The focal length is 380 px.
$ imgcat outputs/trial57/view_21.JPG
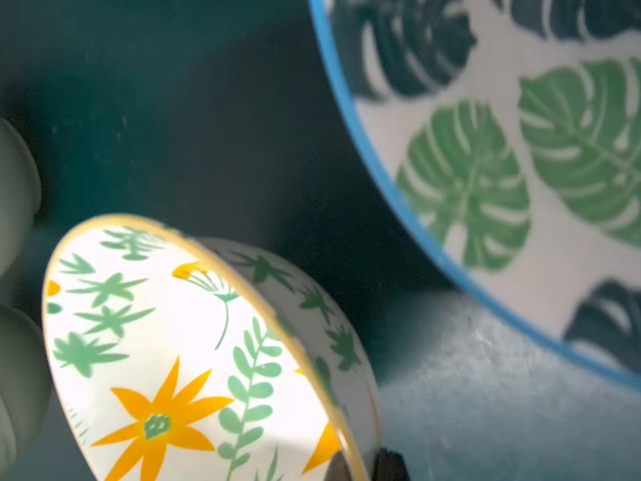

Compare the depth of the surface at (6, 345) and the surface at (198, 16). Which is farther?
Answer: surface at (6, 345)
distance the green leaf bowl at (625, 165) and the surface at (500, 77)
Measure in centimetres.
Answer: 3.0
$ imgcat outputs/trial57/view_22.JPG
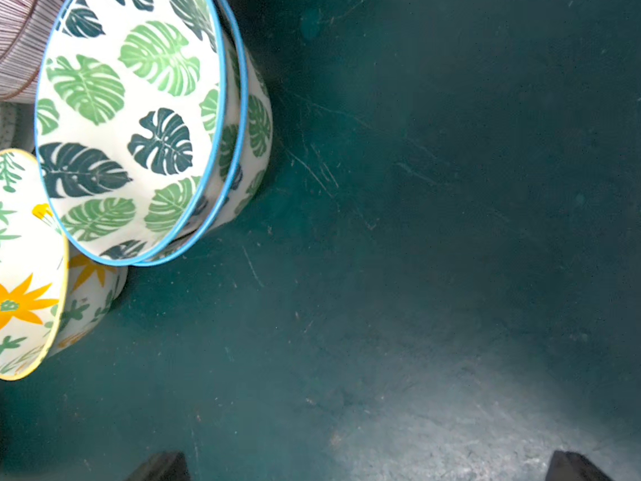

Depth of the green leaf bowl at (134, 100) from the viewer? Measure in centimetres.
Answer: 22.6
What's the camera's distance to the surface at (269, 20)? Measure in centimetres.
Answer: 22.3
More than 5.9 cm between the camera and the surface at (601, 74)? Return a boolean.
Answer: true
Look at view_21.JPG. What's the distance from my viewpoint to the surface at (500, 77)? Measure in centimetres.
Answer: 7.6
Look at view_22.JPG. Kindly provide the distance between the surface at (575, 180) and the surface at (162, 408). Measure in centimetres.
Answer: 25.6
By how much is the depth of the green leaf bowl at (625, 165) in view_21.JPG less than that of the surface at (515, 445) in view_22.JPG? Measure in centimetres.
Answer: 7.7
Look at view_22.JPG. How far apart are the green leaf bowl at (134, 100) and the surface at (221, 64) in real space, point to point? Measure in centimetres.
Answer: 10.4
